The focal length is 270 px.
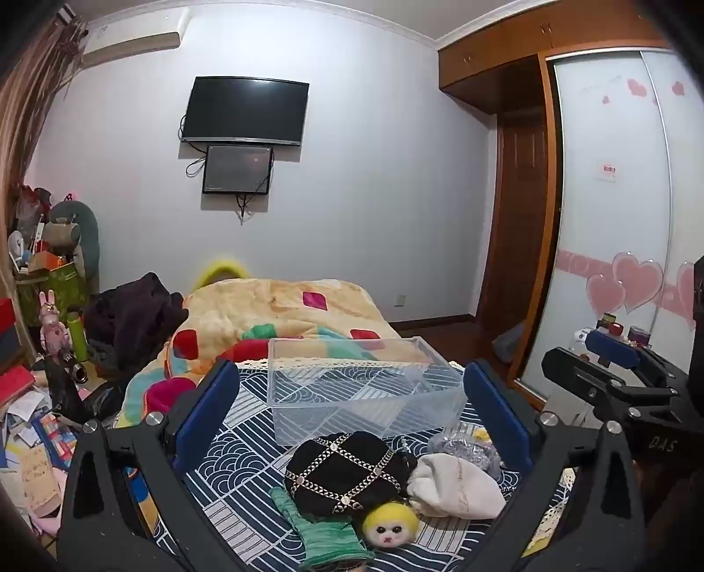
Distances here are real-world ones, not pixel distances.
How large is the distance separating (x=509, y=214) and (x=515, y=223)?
0.11m

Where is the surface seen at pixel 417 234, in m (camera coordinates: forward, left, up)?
(1.967, -0.481, 0.375)

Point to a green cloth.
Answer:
[321, 528]

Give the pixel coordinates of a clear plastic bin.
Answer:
[365, 392]

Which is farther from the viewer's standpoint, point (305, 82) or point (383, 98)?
point (383, 98)

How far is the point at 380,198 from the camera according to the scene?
5.809 feet

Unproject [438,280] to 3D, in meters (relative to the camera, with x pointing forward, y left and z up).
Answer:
(2.173, -0.712, 0.036)

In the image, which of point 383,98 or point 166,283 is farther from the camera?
point 383,98

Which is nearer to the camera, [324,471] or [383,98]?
[324,471]

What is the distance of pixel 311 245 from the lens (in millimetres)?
1685

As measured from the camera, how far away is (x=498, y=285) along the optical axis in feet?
6.84

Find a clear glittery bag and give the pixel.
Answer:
[467,449]

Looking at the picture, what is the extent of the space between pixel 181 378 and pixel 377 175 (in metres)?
1.65

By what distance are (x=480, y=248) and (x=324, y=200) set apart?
1.50 meters

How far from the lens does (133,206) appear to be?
116.2cm

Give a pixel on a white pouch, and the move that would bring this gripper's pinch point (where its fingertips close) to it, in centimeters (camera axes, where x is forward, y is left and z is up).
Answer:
[453, 486], offset (4.9, -9.0, -14.6)

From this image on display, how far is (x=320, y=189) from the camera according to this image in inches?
63.17

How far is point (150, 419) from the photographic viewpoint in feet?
0.20

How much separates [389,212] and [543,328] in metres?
1.24

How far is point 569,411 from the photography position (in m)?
0.62

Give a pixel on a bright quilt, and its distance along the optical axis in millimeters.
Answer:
(282, 326), 697 millimeters

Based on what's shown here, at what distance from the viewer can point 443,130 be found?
1.81 meters
